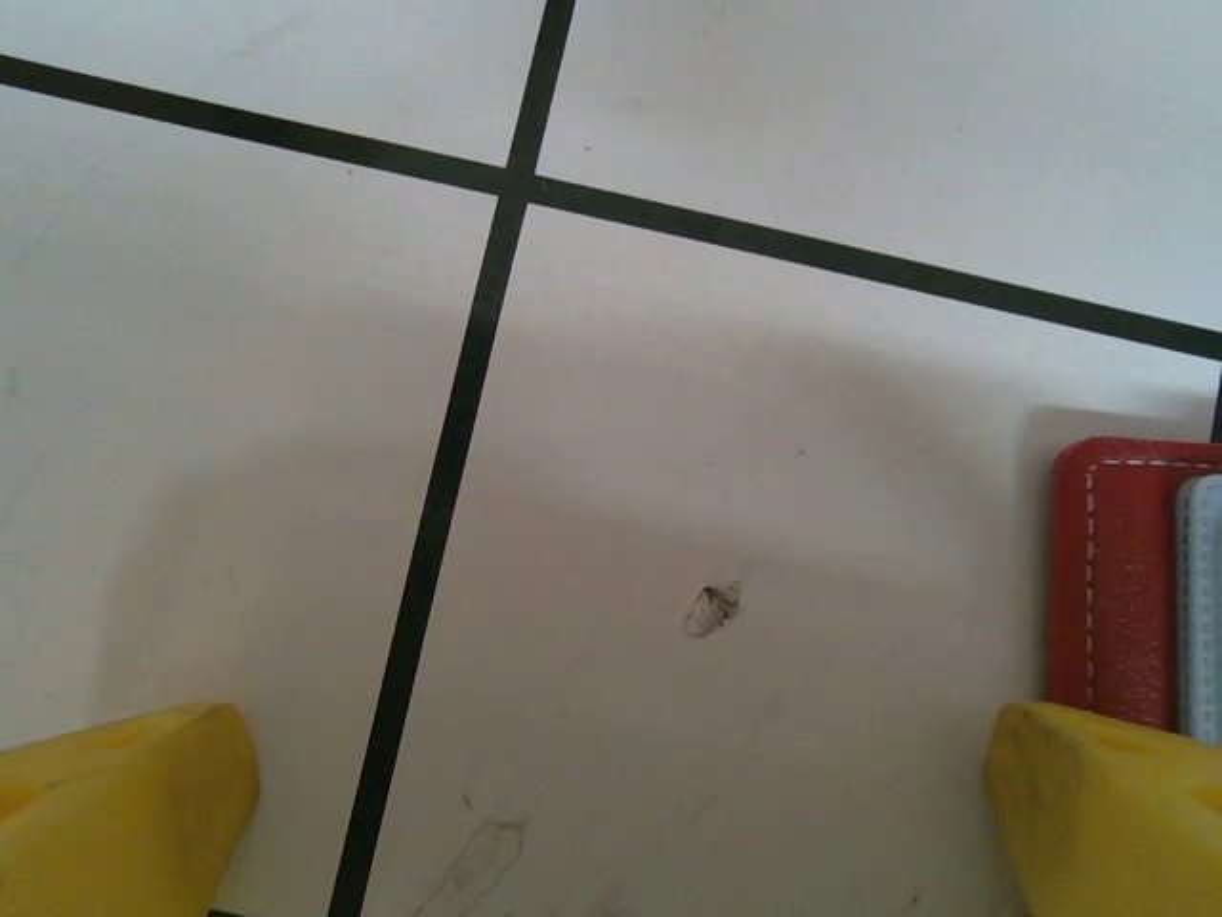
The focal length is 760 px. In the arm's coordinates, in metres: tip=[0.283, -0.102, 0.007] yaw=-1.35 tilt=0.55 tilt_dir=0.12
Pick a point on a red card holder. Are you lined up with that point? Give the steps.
Red card holder: pixel (1114, 667)
Where the gripper would land: (617, 734)
Offset right in the image ≈ 0.061 m
Offset up in the image ≈ 0.009 m
Image right, in the arm's axes = (cos(yaw), sin(yaw)) = (cos(-1.35), sin(-1.35)) = (0.219, -0.976)
Image up, in the arm's axes = (-sin(yaw), cos(yaw)) = (0.976, 0.219)
Move = offset right × image right + offset up × image up = 0.061 × (0.219, -0.976) + 0.009 × (0.976, 0.219) = (0.022, -0.058) m
New position = tip + move = (0.283, -0.102) + (0.022, -0.058) = (0.305, -0.160) m
Length of the move = √(0.022² + (-0.058)²) = 0.062 m
Lined up (within 0.02 m)? 0.062 ≥ 0.02, so no
